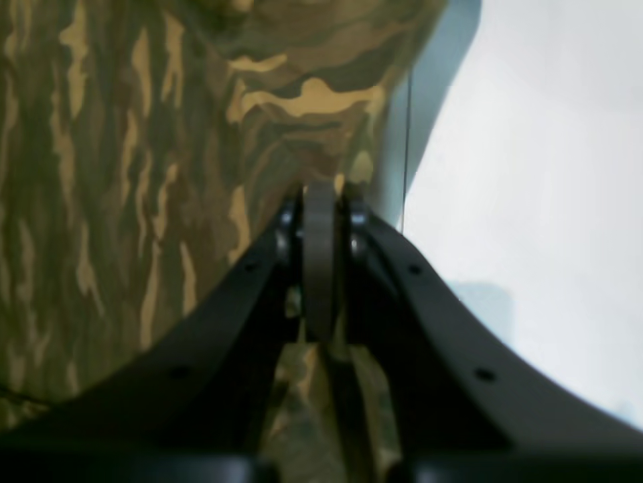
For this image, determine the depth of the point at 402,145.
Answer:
0.180 m
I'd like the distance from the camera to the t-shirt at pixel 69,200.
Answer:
0.263 m
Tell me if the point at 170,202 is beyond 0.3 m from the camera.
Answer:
Nope
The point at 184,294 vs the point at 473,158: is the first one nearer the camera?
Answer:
Nope
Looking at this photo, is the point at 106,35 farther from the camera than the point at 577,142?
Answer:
Yep
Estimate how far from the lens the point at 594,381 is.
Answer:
0.163 m
